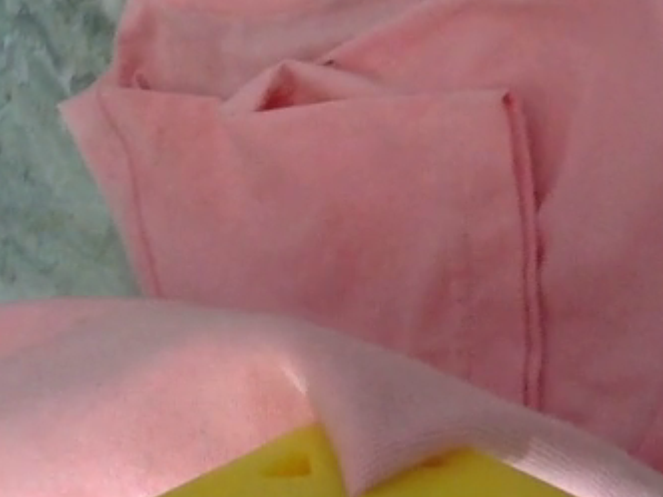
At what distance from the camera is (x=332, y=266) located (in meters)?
0.243

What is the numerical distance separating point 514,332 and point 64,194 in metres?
0.255

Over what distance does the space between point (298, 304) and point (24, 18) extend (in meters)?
0.238

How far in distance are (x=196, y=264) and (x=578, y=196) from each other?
0.148 metres

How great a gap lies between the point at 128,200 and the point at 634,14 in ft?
0.671

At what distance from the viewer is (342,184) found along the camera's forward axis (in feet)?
0.766

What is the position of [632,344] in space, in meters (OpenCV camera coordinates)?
(0.070, 0.022, 0.183)

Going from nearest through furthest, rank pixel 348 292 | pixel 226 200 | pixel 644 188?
pixel 644 188 → pixel 348 292 → pixel 226 200

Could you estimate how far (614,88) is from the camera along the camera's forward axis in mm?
177

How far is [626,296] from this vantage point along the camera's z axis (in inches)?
7.20

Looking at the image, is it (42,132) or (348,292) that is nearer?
(348,292)

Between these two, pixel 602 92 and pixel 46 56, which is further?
pixel 46 56

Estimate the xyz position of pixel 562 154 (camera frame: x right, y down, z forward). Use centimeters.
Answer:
(5.7, -2.3, 18.9)

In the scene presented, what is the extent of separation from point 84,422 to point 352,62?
125 mm

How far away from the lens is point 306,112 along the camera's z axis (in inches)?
9.29

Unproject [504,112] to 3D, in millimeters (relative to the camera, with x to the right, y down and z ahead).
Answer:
(44, -34, 194)

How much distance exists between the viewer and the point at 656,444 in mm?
180

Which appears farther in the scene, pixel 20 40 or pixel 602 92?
pixel 20 40

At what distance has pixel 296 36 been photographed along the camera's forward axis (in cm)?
24.4

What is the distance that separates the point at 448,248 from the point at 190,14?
137 mm

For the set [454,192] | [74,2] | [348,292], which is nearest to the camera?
[454,192]

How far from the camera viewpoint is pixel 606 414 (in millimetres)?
188

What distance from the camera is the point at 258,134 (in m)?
0.251
